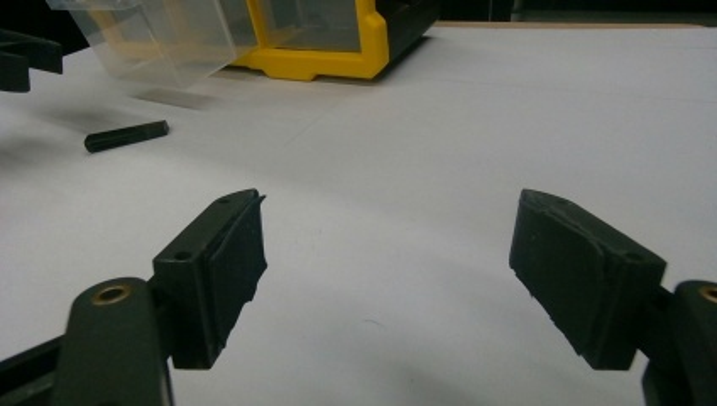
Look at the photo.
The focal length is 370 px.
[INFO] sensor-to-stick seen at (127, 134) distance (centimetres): 28.6
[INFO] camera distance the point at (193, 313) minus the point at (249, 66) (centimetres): -29.6
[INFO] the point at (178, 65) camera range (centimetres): 29.8
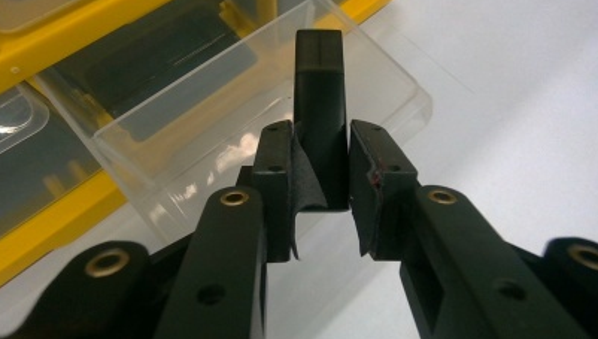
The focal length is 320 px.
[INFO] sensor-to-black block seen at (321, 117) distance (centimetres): 12.1
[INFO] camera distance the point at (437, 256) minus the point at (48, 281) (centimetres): -12.8
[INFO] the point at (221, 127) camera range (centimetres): 23.1
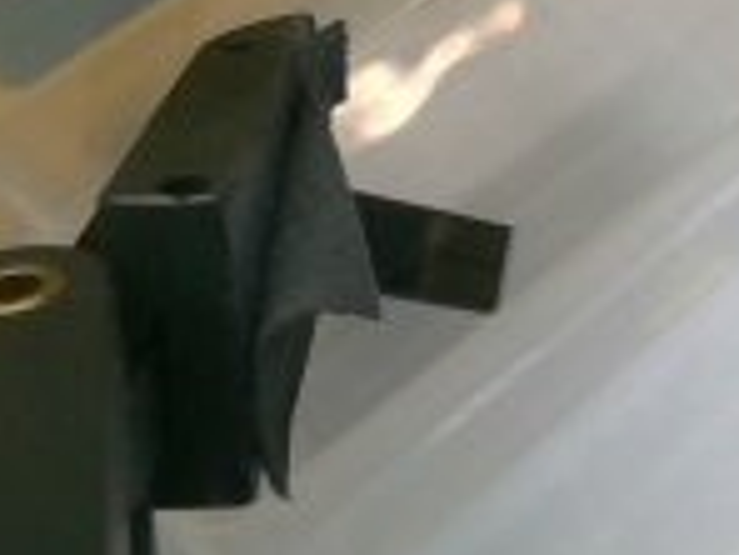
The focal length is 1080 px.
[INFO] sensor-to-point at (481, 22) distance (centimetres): 23.3
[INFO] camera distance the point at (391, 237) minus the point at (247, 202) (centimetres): 10.1
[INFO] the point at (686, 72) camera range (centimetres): 22.7
